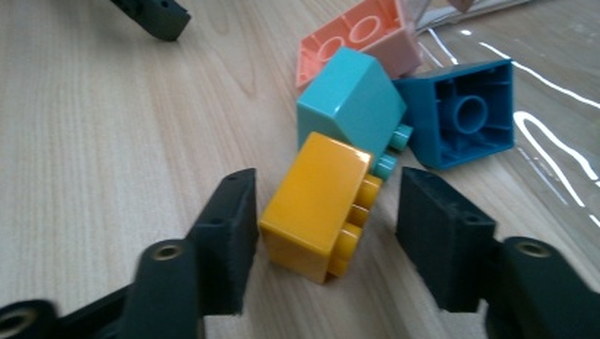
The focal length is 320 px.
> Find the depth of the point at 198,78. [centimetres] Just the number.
14.9
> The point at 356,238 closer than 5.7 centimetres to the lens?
Nope
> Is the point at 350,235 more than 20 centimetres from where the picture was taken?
Nope
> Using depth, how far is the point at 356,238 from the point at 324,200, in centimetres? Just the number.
1.3
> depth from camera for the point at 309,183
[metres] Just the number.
0.082
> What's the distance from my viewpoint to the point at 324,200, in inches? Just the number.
3.1
